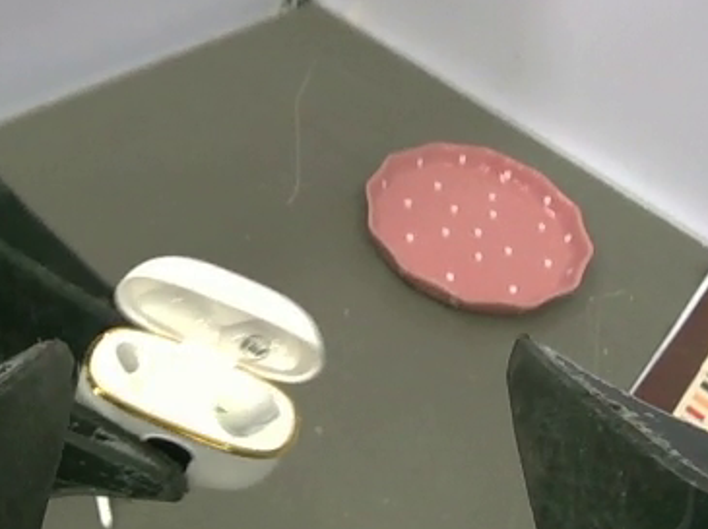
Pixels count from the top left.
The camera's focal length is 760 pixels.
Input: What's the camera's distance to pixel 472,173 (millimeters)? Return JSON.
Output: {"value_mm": 714}
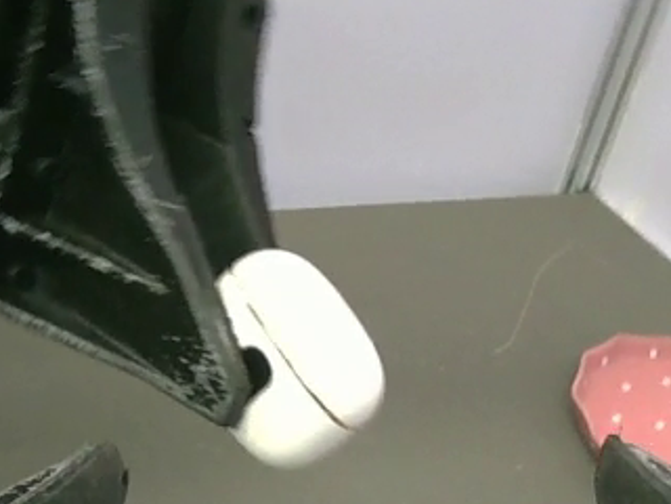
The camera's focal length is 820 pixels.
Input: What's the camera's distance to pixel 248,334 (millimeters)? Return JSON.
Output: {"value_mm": 206}
